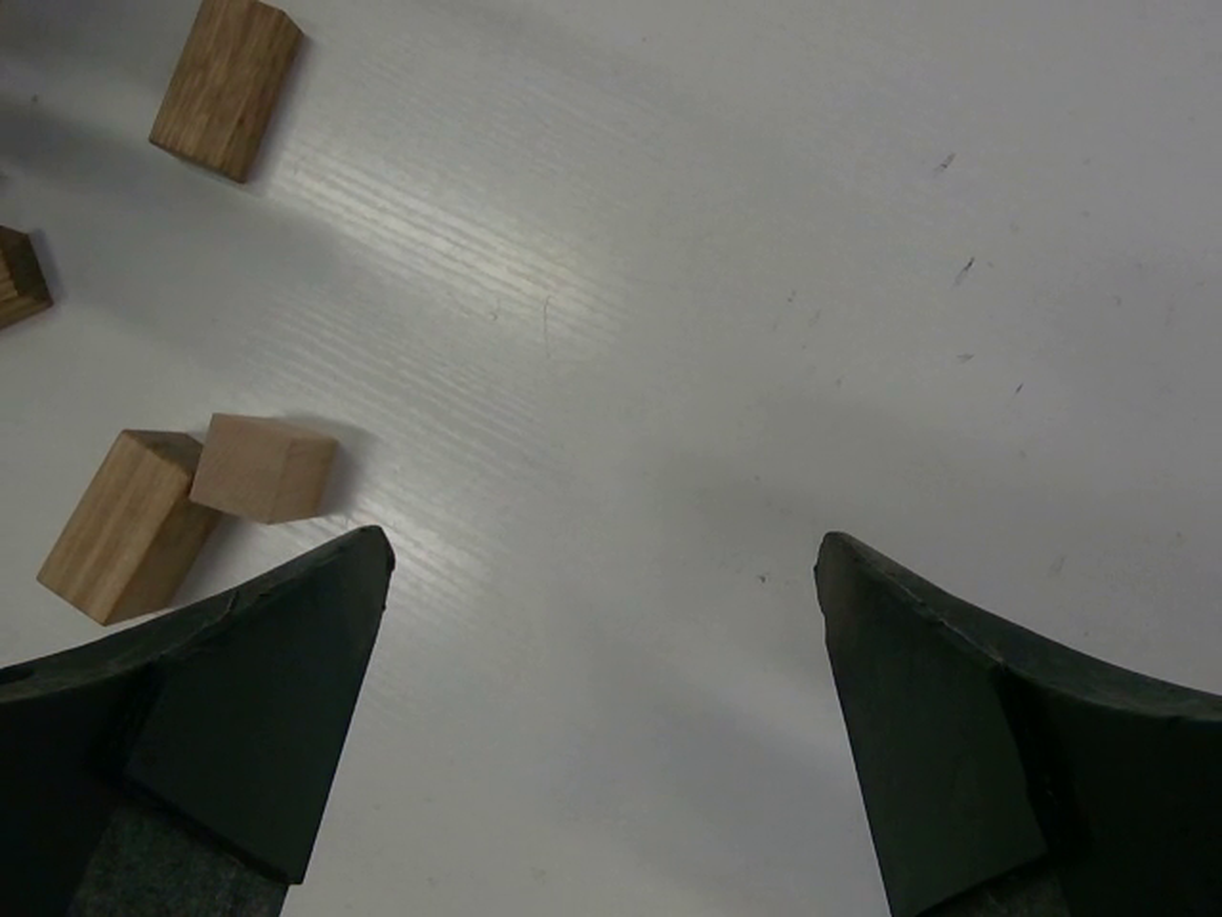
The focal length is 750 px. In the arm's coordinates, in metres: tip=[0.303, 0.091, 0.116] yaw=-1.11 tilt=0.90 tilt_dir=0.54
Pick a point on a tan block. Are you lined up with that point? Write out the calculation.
Tan block: pixel (243, 42)
Where the gripper would land if lowered vertically: (645, 515)
Error right in the picture ≈ -0.136 m
Error up in the picture ≈ 0.162 m
Picture right, in the arm's axes = (cos(yaw), sin(yaw)) = (cos(-1.11), sin(-1.11)) = (0.445, -0.896)
Picture up, in the arm's axes = (-sin(yaw), cos(yaw)) = (0.896, 0.445)
Move = error right · picture right + error up · picture up = -0.136 · (0.445, -0.896) + 0.162 · (0.896, 0.445) = (0.085, 0.194) m
Goal = tip + move = (0.303, 0.091) + (0.085, 0.194) = (0.388, 0.285) m
Length of the move = √(0.085² + 0.194²) = 0.212 m
Lined up (within 0.02 m)? 0.212 ≥ 0.02, so no
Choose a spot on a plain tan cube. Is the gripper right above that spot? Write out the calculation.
Plain tan cube: pixel (264, 467)
Where the gripper would land if lowered vertically: (645, 515)
Error right in the picture ≈ -0.120 m
Error up in the picture ≈ 0.017 m
Picture right, in the arm's axes = (cos(yaw), sin(yaw)) = (cos(-1.11), sin(-1.11)) = (0.445, -0.896)
Picture up, in the arm's axes = (-sin(yaw), cos(yaw)) = (0.896, 0.445)
Move = error right · picture right + error up · picture up = -0.120 · (0.445, -0.896) + 0.017 · (0.896, 0.445) = (-0.038, 0.115) m
Goal = tip + move = (0.303, 0.091) + (-0.038, 0.115) = (0.265, 0.206) m
Length of the move = √((-0.038)² + 0.115²) = 0.121 m
Lined up (within 0.02 m)? 0.121 ≥ 0.02, so no
